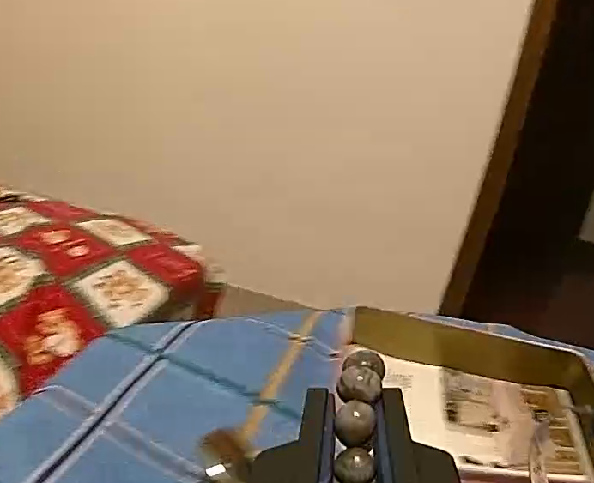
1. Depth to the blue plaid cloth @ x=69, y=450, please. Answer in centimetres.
Roughly 25 cm from the viewpoint.
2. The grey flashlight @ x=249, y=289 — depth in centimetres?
I can't find the grey flashlight in this picture.
